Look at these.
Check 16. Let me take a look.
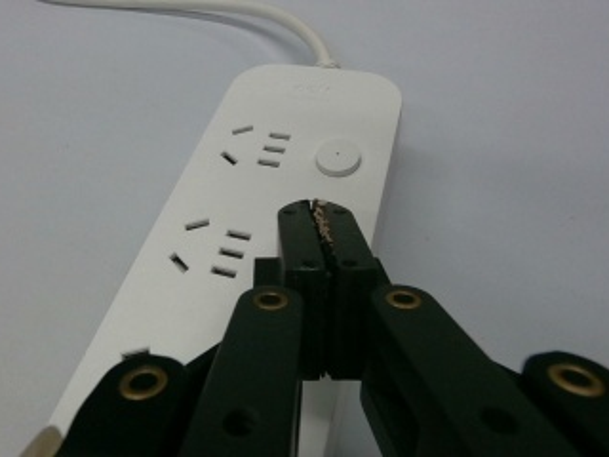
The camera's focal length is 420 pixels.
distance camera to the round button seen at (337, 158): 13.4 centimetres
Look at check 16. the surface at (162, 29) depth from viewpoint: 24.4 centimetres
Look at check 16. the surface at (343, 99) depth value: 15.2 centimetres
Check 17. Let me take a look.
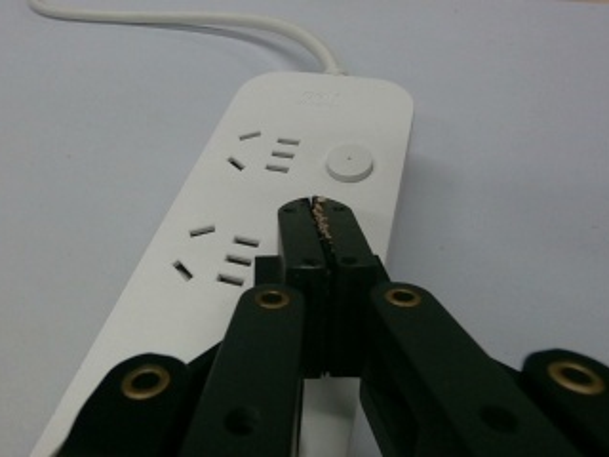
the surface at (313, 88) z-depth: 15.6 centimetres
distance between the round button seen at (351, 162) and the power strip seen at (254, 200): 3.2 centimetres
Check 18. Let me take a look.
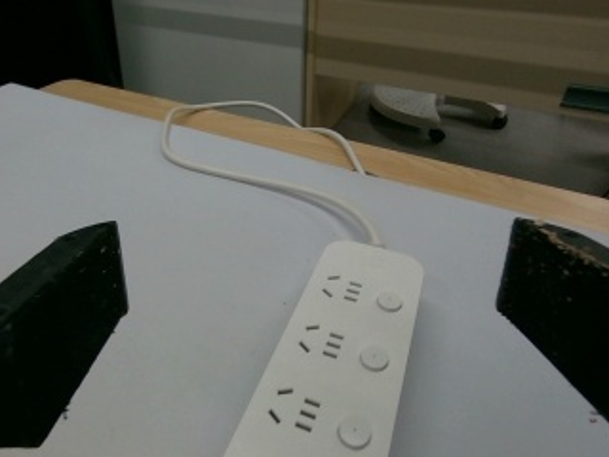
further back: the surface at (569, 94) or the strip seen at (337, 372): The surface at (569, 94)
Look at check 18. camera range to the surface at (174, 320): 27.2 centimetres
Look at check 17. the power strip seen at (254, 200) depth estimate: 12.6 centimetres
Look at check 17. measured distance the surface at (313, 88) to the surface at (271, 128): 2.6 centimetres
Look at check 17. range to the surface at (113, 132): 20.0 centimetres
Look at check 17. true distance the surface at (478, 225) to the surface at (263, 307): 10.8 centimetres
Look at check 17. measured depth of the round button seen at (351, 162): 12.9 centimetres
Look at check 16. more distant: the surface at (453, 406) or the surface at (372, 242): The surface at (372, 242)
